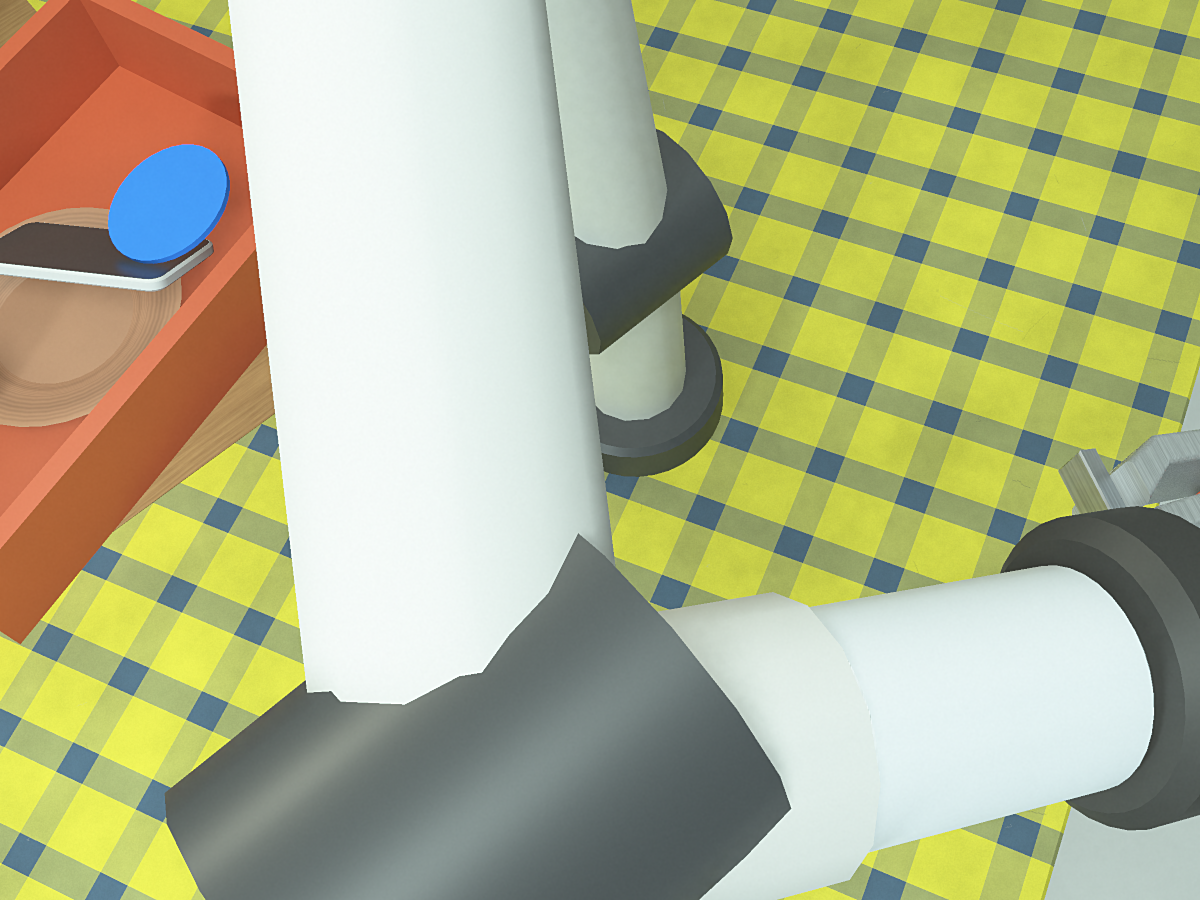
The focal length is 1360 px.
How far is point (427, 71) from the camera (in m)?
0.238
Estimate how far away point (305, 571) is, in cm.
24.7
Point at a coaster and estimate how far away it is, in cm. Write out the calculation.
Pixel: (169, 204)
Edge pixels: (121, 252), (217, 156)
Span in pixels = sqrt((217 - 121)^2 + (252 - 156)^2) = 136 px
Real span ≈ 8.6 cm
Depth = focal length * real span / span in pixels = 1360 * 8.6 / 136 = 86.0 cm
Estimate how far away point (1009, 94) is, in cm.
91.6
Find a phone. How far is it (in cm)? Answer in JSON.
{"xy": [87, 258], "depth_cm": 85.8}
